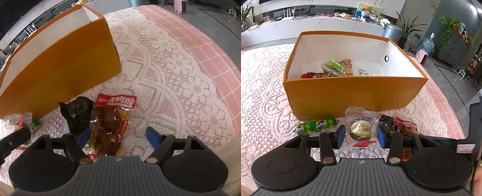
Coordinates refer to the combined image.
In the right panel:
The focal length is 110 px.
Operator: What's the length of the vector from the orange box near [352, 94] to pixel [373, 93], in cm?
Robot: 3.9 centimetres
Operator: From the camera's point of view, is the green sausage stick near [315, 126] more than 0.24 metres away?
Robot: No
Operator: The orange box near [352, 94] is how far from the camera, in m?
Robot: 0.187 metres
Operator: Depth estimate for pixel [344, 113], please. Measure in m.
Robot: 0.229 metres
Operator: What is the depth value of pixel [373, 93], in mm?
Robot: 201 millimetres
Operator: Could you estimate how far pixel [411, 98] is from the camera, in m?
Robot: 0.280 metres
